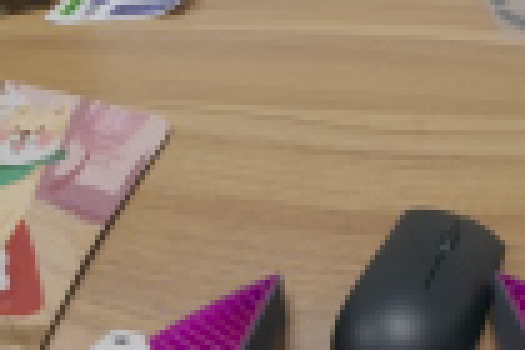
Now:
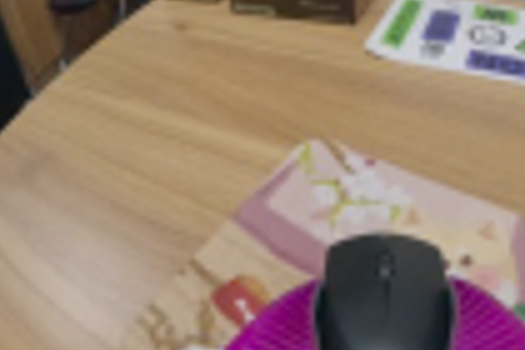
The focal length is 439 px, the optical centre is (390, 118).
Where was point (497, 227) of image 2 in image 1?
[66, 107]
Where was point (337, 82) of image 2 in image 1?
[22, 45]
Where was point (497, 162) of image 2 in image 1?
[90, 70]
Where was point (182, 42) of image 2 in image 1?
out of view
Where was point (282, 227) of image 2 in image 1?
out of view
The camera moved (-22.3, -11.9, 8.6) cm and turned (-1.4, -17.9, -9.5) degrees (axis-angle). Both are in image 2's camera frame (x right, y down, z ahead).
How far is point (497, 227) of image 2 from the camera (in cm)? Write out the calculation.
In image 1: (66, 107)
Lens distortion: too large to triangulate
Depth by eye ≈ 26.0 cm
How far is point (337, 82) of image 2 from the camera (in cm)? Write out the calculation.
In image 1: (22, 45)
Lens distortion: too large to triangulate
Depth by eye ≈ 37.2 cm
